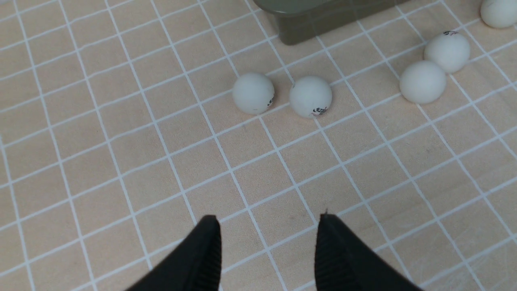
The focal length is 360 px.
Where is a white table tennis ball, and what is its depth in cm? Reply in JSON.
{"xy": [253, 89], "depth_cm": 33.1}
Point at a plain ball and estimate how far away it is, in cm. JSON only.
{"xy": [499, 18], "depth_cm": 36.7}
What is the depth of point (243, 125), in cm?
35.7
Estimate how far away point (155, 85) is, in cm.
37.7
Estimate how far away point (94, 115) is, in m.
0.366
